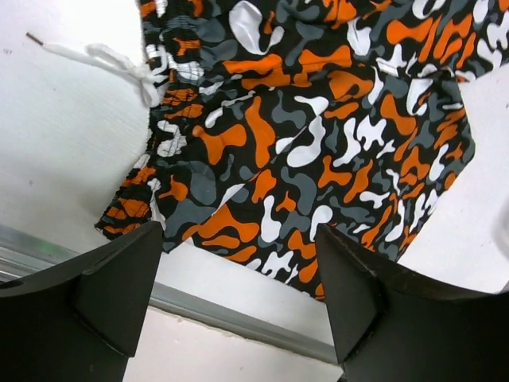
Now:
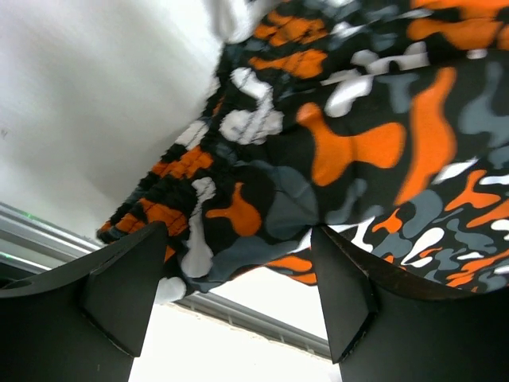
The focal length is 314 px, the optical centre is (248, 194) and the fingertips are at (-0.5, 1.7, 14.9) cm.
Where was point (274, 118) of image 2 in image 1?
[183, 138]
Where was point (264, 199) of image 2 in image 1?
[187, 178]
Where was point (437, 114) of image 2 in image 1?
[259, 117]
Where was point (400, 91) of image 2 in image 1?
[236, 110]
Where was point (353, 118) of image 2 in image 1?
[217, 126]
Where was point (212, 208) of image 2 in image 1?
[161, 193]
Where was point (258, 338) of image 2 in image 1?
[234, 337]
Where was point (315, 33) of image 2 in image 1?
[192, 95]
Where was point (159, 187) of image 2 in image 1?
[128, 190]
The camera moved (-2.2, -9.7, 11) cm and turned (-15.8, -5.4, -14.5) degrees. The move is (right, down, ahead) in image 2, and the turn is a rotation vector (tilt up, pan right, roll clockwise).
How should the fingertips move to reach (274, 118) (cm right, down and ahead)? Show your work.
In image 1: (183, 138)
Lens distortion: small
With the camera's turn undone = (183, 138) rotated by (15.8, 5.4, 14.5) degrees = (237, 31)
Shift in y = 31 - 118 = -87 px
Pixels from centre = 31 - 194 = -163 px
Depth = (focal length · move down - pixels from centre · move ahead) / shift = (314 · (-9.7) - (-163) · 11) / (-87) = (-3045.8 - (-1793)) / (-87) = -1252.8 / (-87) = 14.4 cm
Right of the camera = (x - centre x) · depth / focal length = (274 - 248) · 14.4 / 314 = 1.2 cm
Down from the camera = (y - centre y) · depth / focal length = (118 - 194) · 14.4 / 314 = -3.5 cm
Offset = (right, down, depth) - fingertips = (1.2, -3.5, 14.4) - (-0.5, 1.7, 14.9) = (1.7, -5.2, -0.5) cm
Would the fingertips close on that exact spot? no
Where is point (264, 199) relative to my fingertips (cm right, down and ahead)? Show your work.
In image 1: (187, 178)
Lens distortion: small
With the camera's turn undone = (187, 178) rotated by (15.8, 5.4, 14.5) degrees = (232, 77)
Shift in y = 77 - 199 = -122 px
Pixels from centre = 77 - 194 = -117 px
Depth = (focal length · move down - pixels from centre · move ahead) / shift = (314 · (-9.7) - (-117) · 11) / (-122) = (-3045.8 - (-1287)) / (-122) = -1758.8 / (-122) = 14.4 cm
Right of the camera = (x - centre x) · depth / focal length = (264 - 248) · 14.4 / 314 = 0.7 cm
Down from the camera = (y - centre y) · depth / focal length = (199 - 194) · 14.4 / 314 = 0.2 cm
Offset = (right, down, depth) - fingertips = (0.7, 0.2, 14.4) - (-0.5, 1.7, 14.9) = (1.2, -1.5, -0.5) cm
Would the fingertips close on that exact spot? maybe
